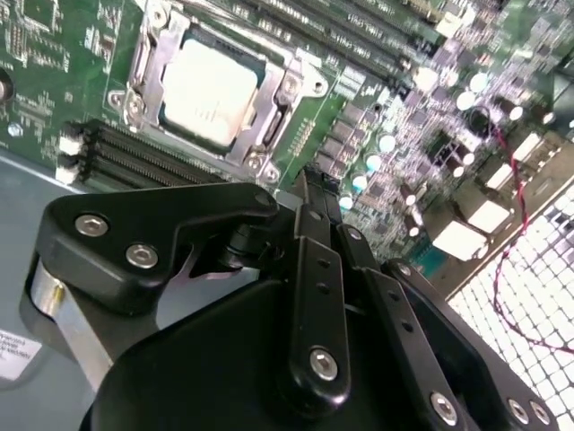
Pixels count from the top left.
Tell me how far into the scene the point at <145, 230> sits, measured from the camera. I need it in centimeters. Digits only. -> 7.7
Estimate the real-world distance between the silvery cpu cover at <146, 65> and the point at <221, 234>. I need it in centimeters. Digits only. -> 11.8
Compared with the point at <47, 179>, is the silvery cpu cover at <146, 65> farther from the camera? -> No.
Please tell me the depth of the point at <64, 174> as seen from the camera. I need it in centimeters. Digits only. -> 20.0
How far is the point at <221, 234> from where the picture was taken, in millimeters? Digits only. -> 105
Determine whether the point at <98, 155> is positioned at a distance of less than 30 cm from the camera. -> Yes.
